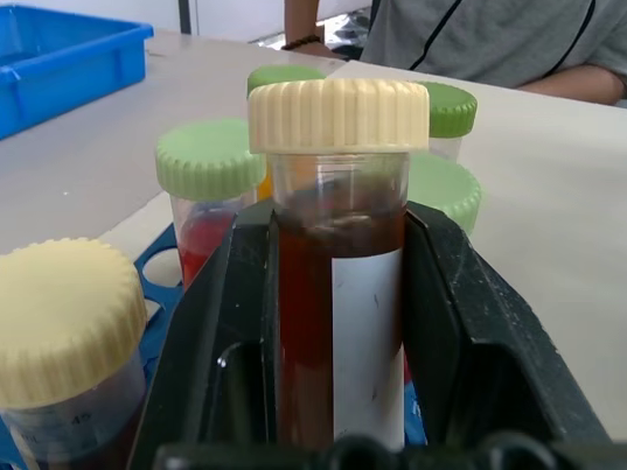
Tell me the width of the green cap seen at x=207, y=163 in the real world. Report lengths in cm. No need to be exact. Write numbers in words. Answer: three centimetres
Do you think the green cap seen at x=207, y=163 or the cream cap seen at x=41, y=324 is closer to the camera? Answer: the cream cap
